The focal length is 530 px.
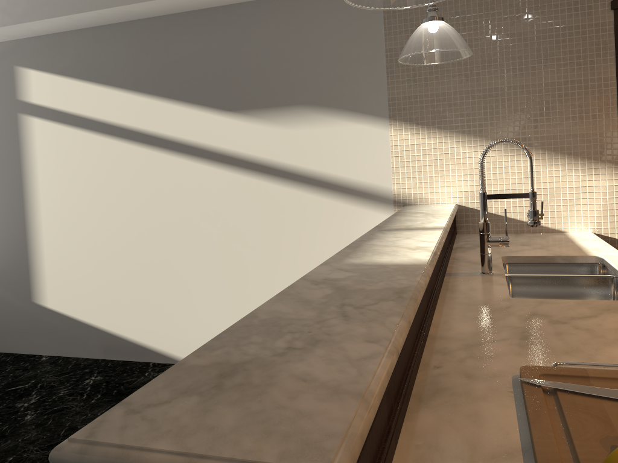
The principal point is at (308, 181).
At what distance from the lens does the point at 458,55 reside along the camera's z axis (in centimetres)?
238

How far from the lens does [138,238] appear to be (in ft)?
12.8

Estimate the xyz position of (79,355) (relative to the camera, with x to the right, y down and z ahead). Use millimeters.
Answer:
(-1763, 1347, 4102)

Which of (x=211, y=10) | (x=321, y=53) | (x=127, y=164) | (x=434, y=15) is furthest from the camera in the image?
(x=127, y=164)

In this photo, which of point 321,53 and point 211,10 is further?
point 211,10

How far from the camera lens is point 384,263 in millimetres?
1474

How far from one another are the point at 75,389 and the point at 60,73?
228 centimetres

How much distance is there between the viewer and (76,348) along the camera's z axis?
411 centimetres

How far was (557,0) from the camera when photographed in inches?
117

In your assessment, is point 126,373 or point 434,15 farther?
point 126,373

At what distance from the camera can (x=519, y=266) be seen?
2.42 metres

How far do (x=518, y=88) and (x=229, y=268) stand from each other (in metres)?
2.18

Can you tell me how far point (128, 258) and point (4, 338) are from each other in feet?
4.59

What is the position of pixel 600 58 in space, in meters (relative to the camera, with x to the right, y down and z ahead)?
(1.60, -0.68, 2.92)

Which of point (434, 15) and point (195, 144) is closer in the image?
point (434, 15)

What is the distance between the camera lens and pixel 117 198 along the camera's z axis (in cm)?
393

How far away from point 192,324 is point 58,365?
3.62ft

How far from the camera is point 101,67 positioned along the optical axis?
3.92m

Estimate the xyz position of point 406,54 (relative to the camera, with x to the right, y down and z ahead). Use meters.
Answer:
(0.41, -0.53, 2.24)

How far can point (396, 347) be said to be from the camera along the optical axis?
0.83m

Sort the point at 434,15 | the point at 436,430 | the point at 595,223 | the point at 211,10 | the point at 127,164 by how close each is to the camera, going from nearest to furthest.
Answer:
the point at 436,430
the point at 434,15
the point at 595,223
the point at 211,10
the point at 127,164

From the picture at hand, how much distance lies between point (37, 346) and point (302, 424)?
436 cm

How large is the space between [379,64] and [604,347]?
234 centimetres
